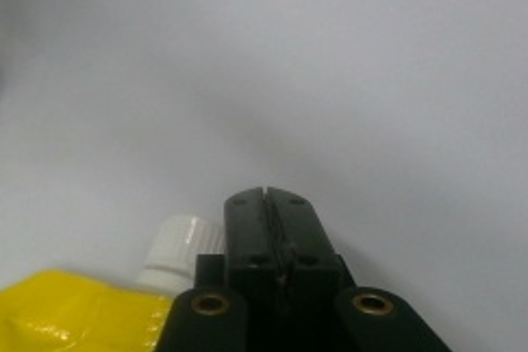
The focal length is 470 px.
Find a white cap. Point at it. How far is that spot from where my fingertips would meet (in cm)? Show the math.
Where the fingertips would meet: at (253, 235), depth ≈ 11.2 cm
White cap: at (181, 244), depth ≈ 9.8 cm
Ahead = object depth − fingertip depth = 9.8 − 11.2 = -1.4 cm
Right of the fingertips ≈ -1.6 cm
Down from the fingertips ≈ 0.1 cm
Straight-line distance = √(ahead² + right² + down²) = √((-1.4)² + (-1.6)² + 0.1²) = 2.1 cm
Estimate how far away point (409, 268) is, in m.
0.127
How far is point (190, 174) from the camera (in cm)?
14.6
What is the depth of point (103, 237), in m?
0.137
